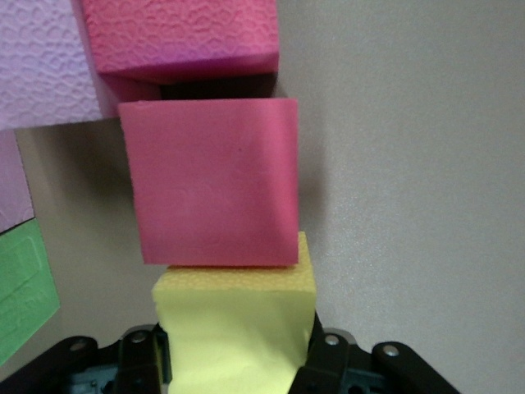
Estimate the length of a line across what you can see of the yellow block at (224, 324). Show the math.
True span: about 5.5 cm
Edge pixels: (168, 334), (314, 309)
Apparent span = sqrt((314 - 168)^2 + (334 - 309)^2) = 148 px
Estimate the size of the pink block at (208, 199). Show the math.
True span: about 5.9 cm
Edge pixels: (208, 100), (208, 265)
Apparent span = 265 - 100 = 165 px
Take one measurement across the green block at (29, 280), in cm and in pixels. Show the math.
True span: about 6.4 cm
Edge pixels: (29, 221), (29, 337)
Apparent span = 337 - 221 = 116 px
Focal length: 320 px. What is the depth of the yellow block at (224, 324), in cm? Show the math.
Depth = focal length * true span / apparent span = 320 * 5.5 / 148 = 11.9 cm
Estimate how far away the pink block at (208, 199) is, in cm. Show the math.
Depth = focal length * true span / apparent span = 320 * 5.9 / 165 = 11.4 cm
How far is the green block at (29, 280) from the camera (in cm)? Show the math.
Depth = focal length * true span / apparent span = 320 * 6.4 / 116 = 17.7 cm
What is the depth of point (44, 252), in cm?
18.8
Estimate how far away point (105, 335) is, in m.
0.206
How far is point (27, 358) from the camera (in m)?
0.214
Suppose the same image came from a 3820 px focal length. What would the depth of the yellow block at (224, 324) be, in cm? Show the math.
Depth = focal length * true span / apparent span = 3820 * 5.5 / 148 = 142.0 cm
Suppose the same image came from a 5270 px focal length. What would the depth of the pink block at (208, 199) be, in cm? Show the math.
Depth = focal length * true span / apparent span = 5270 * 5.9 / 165 = 188.4 cm
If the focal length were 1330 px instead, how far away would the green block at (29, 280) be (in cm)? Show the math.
Depth = focal length * true span / apparent span = 1330 * 6.4 / 116 = 73.4 cm
